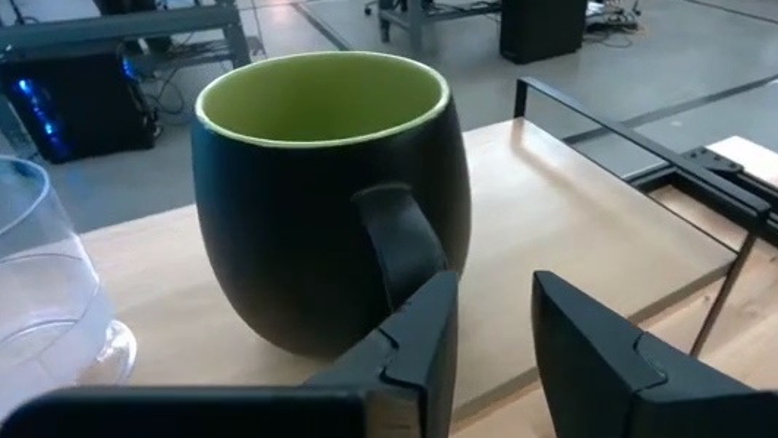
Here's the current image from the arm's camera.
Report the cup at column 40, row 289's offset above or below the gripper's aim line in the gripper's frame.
0.022m down.
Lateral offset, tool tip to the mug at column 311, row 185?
0.054m to the left.
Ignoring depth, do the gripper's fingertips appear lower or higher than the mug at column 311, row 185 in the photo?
Lower.
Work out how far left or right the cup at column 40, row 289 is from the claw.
0.149m to the left.
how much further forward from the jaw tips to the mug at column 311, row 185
0.038m.
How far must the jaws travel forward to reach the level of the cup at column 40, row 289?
0.041m.
